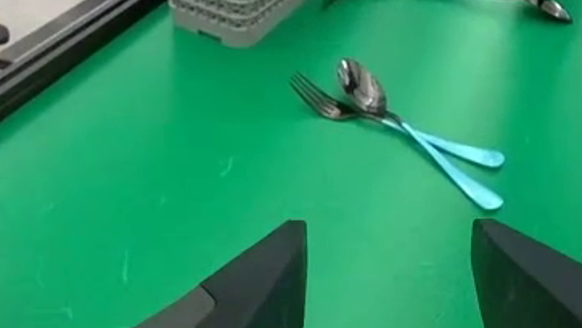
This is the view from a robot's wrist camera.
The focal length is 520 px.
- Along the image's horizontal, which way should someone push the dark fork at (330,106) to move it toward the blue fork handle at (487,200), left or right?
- right
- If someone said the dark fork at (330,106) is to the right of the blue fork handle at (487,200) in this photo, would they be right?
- no
